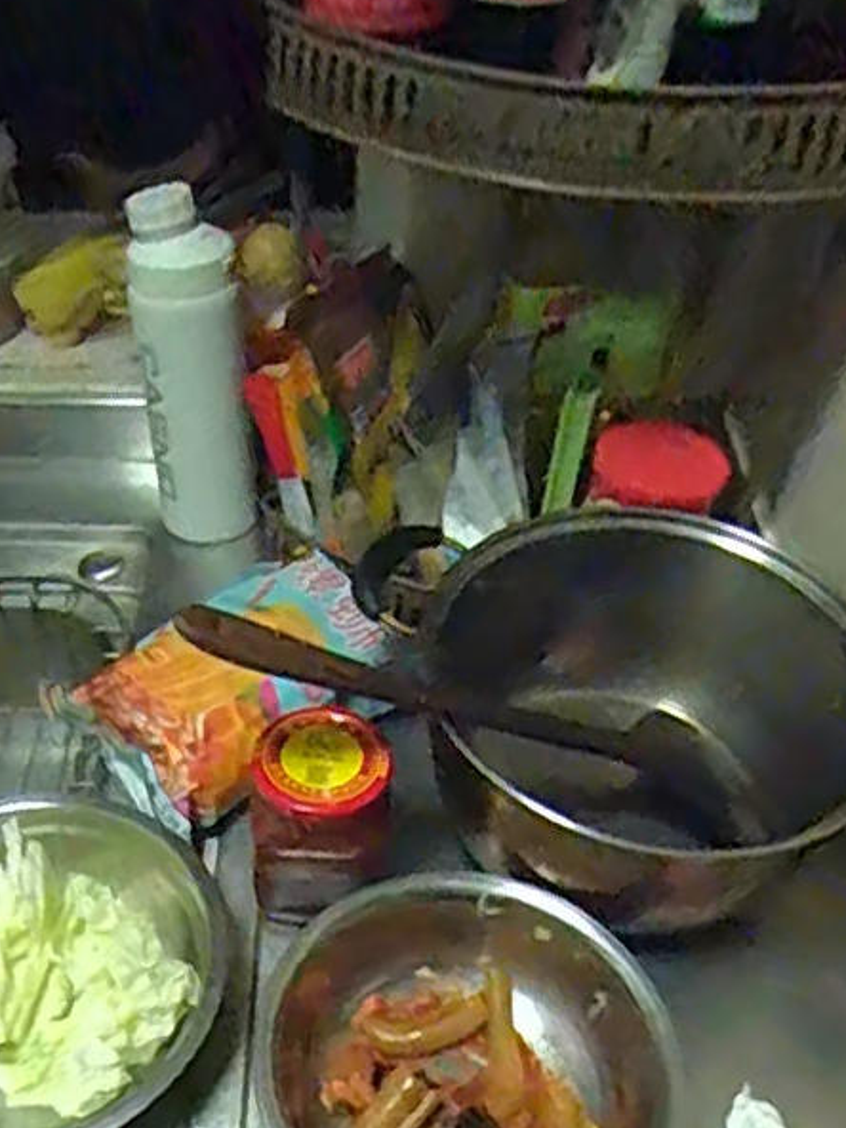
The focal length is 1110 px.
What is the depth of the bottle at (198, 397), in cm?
76.7
